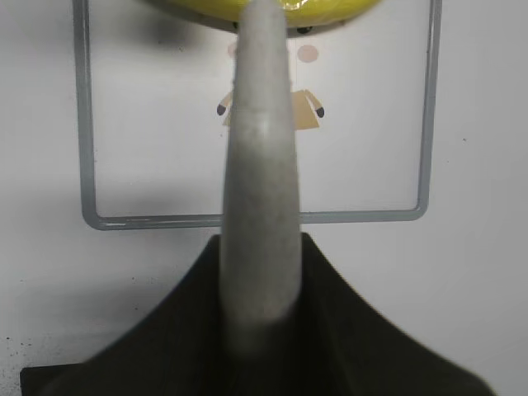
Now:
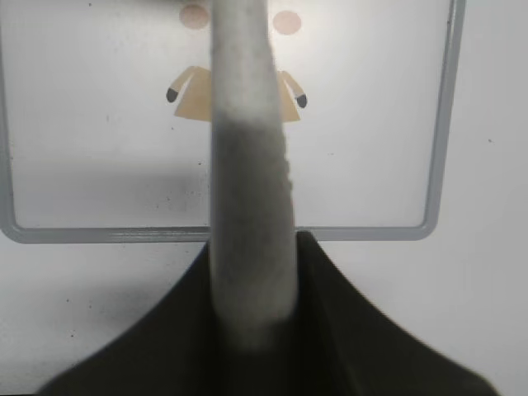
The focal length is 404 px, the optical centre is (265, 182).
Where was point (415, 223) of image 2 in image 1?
[410, 206]
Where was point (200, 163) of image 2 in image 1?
hidden
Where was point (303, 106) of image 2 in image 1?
[321, 116]
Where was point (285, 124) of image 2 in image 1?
[304, 132]
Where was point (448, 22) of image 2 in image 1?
[428, 52]
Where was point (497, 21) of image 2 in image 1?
[464, 50]
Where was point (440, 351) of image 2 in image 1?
[433, 312]
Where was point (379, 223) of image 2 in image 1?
[381, 208]
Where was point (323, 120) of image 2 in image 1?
[336, 127]
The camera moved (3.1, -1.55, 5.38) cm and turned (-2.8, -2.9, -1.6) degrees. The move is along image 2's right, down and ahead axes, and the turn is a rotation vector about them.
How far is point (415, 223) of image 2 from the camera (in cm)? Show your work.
Same point in image 1: (410, 206)
Lens distortion: small
With the camera's turn undone = (410, 206) rotated by (2.8, 2.9, 1.6) degrees = (433, 191)
Parallax in y = 191 - 223 = -32 px
Pixels from centre = 191 - 182 = 9 px
Depth = (focal length · move down - pixels from centre · move ahead) / parallax = (404 · (-1.55) - 9 · 5.38) / (-32) = (-626.2 - 48.42) / (-32) = -674.62 / (-32) = 21.1 cm
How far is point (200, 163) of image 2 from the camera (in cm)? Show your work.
Same point in image 1: hidden, so can't triangulate
Estimated depth ≈ 20.2 cm
